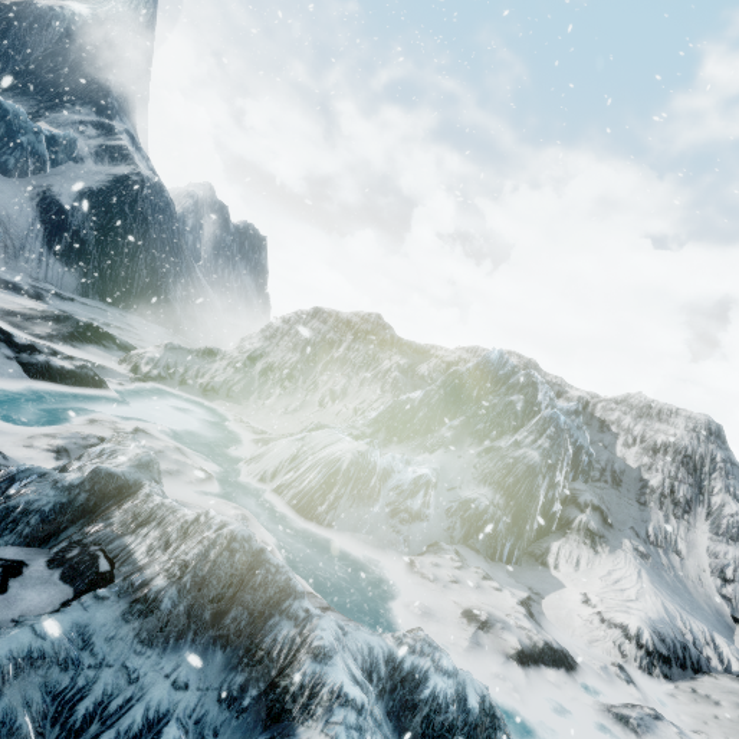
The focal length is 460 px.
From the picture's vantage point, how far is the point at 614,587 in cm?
916

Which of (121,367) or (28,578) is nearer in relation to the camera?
(28,578)

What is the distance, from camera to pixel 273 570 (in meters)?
3.80

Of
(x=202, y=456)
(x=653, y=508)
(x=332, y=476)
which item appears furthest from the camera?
(x=653, y=508)

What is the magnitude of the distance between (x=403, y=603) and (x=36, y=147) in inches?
1533

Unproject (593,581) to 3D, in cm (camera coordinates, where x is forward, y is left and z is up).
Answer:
(939, -469, -443)

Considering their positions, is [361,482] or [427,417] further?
[427,417]

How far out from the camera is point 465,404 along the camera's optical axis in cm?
1411

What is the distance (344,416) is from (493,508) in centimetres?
667

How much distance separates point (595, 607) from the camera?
843 cm

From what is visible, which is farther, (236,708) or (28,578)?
(28,578)

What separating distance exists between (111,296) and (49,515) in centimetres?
3213

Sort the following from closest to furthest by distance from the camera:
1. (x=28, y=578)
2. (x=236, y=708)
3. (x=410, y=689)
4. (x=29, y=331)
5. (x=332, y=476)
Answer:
(x=236, y=708) < (x=28, y=578) < (x=410, y=689) < (x=332, y=476) < (x=29, y=331)

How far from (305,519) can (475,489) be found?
470 cm

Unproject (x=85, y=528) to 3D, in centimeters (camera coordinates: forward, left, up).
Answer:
(399, 235, -132)

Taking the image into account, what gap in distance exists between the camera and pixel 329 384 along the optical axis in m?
17.1

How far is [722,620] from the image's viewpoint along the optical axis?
32.1 feet

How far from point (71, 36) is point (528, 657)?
208ft

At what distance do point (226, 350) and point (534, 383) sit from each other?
1131 cm

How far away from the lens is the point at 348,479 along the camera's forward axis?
28.3ft

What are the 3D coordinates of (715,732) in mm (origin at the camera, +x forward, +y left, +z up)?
(5940, -4636, -4858)

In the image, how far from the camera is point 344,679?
335 centimetres

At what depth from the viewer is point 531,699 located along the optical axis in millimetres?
5428
